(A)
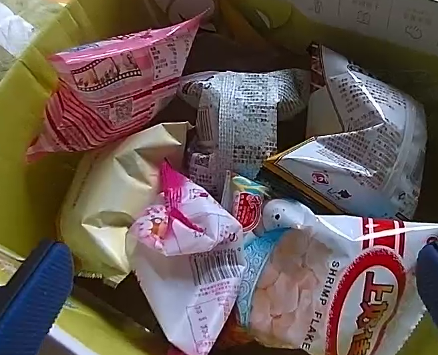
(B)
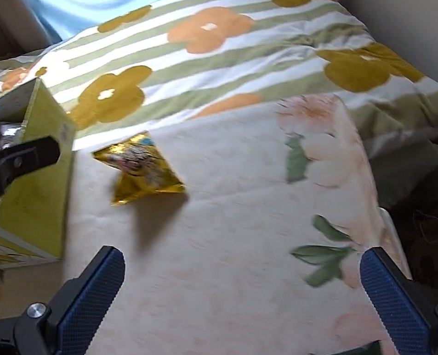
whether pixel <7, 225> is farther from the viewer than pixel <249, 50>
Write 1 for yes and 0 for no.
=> 0
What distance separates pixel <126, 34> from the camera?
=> 0.912 metres
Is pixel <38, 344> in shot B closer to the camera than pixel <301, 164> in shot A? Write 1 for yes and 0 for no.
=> 1
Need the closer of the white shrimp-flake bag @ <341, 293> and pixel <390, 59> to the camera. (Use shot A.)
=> the white shrimp-flake bag @ <341, 293>
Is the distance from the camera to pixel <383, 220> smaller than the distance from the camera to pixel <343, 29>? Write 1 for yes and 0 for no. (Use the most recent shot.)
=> 1
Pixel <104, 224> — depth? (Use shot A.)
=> 0.228 metres
